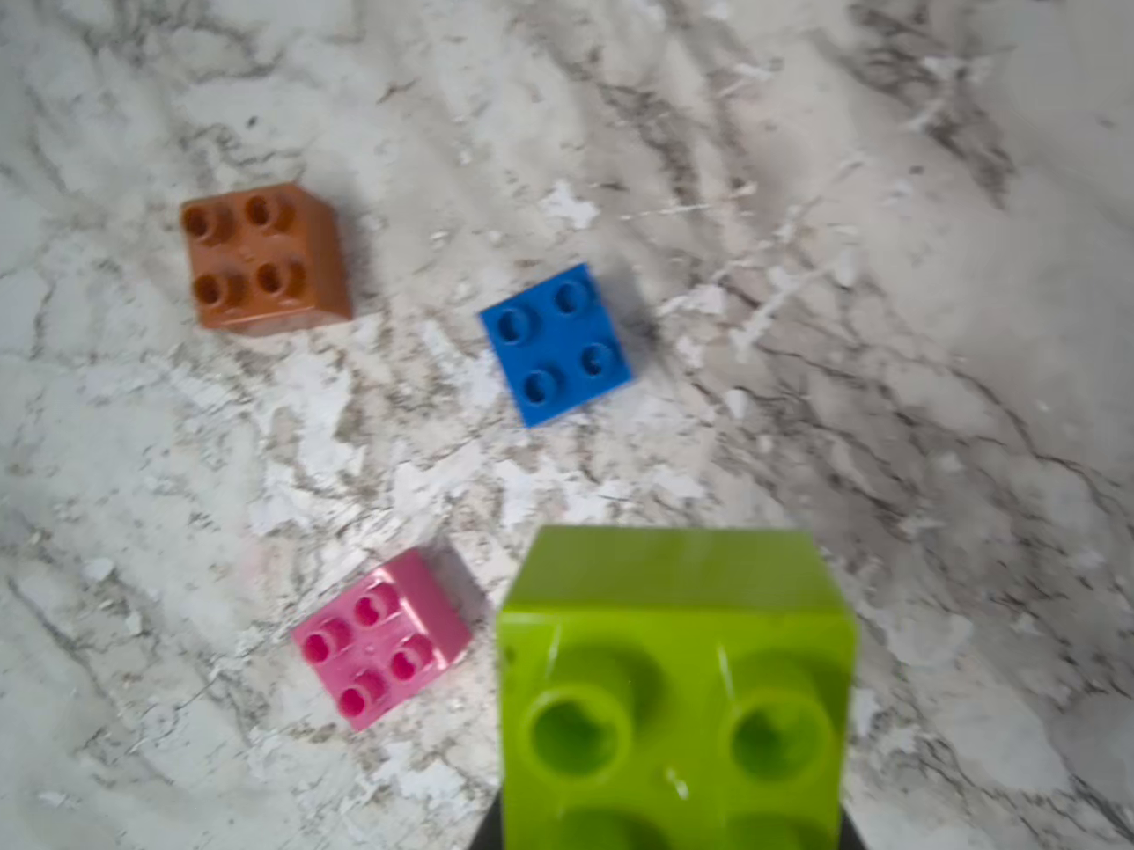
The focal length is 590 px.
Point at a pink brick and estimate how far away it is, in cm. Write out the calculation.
Pixel: (388, 633)
Endpoints: (349, 588), (418, 691)
Apparent size = sqrt((418 - 349)^2 + (691 - 588)^2) = 124 px
Actual size ≈ 3.2 cm
Distance from the camera = focal length * actual size / apparent size = 590 * 3.2 / 124 = 15.2 cm
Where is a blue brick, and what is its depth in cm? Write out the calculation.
Pixel: (552, 333)
Endpoints: (502, 369), (610, 321)
Apparent size = sqrt((610 - 502)^2 + (369 - 321)^2) = 118 px
Actual size ≈ 3.0 cm
Distance from the camera = focal length * actual size / apparent size = 590 * 3.0 / 118 = 15.0 cm
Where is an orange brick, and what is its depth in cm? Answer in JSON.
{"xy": [265, 233], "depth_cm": 15.2}
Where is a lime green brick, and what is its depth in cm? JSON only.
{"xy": [675, 641], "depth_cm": 5.7}
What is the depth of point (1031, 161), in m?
0.173
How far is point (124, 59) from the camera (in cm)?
17.2
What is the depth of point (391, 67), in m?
0.172
